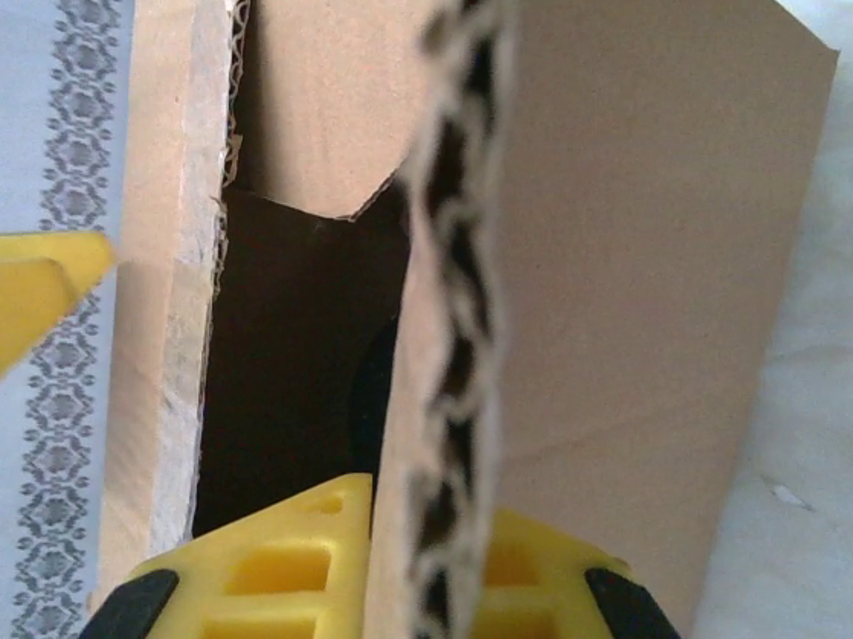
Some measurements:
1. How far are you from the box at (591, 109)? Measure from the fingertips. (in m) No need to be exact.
0.08 m.
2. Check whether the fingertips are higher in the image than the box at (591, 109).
No.
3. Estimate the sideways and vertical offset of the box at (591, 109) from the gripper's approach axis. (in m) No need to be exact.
Right by 0.04 m, up by 0.05 m.
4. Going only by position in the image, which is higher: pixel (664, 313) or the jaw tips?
Pixel (664, 313).
